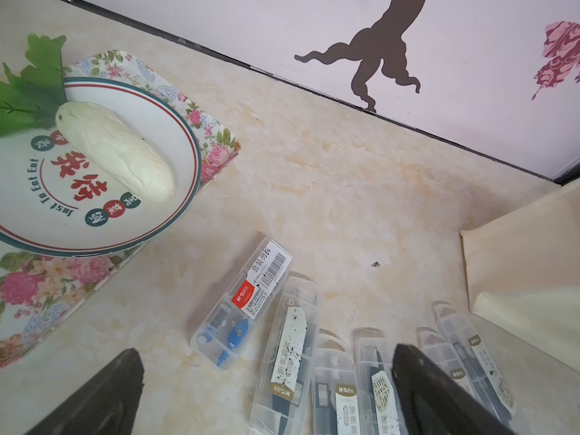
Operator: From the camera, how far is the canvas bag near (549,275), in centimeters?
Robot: The camera is 29.9cm from the canvas bag near (549,275).
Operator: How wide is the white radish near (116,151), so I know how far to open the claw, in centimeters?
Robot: About 4.2cm across.
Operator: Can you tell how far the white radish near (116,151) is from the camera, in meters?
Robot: Depth: 0.235m.
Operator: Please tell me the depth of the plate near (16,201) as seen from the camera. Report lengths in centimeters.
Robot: Estimated at 22.7cm.
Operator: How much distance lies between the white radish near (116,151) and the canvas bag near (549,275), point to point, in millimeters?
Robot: roughly 470mm
